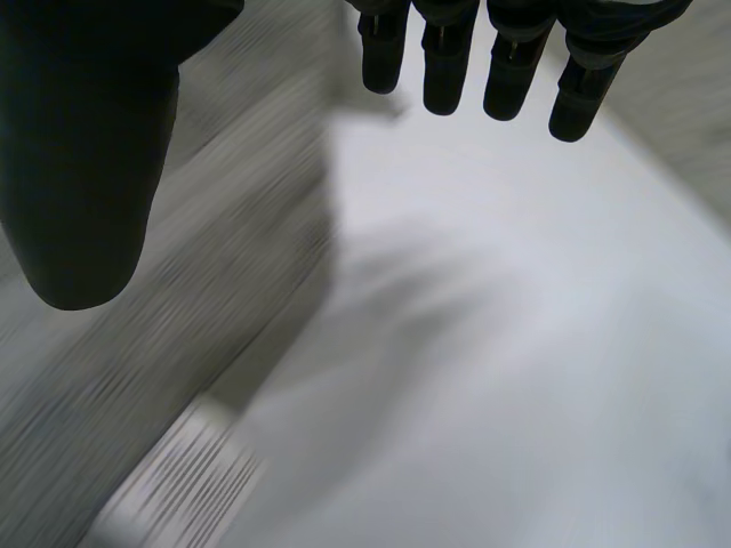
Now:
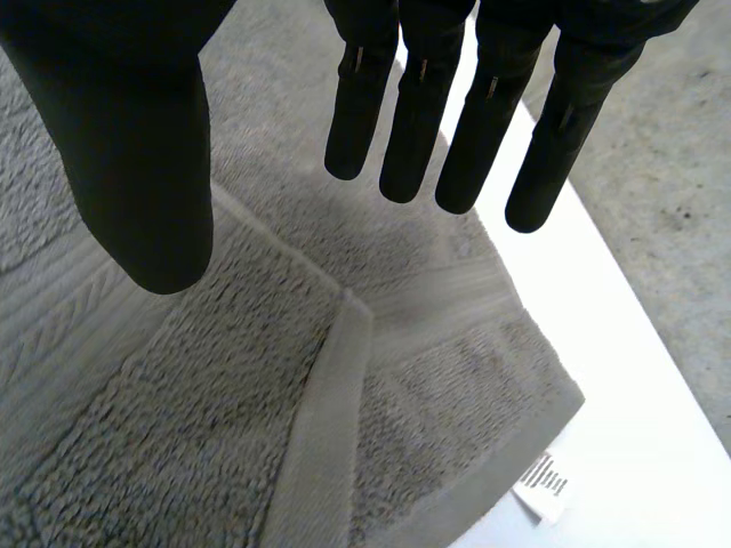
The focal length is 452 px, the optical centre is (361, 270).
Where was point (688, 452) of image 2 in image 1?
out of view
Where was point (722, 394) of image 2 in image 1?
out of view
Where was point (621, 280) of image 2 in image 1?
[682, 198]
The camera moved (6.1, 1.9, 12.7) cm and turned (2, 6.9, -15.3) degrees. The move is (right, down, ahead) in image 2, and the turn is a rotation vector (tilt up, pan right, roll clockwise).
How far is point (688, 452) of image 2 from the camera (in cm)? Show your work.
In image 1: out of view, so can't triangulate
Depth by eye ≈ 36.0 cm
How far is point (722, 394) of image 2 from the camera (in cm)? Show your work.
In image 1: out of view, so can't triangulate
Depth by eye ≈ 43.0 cm
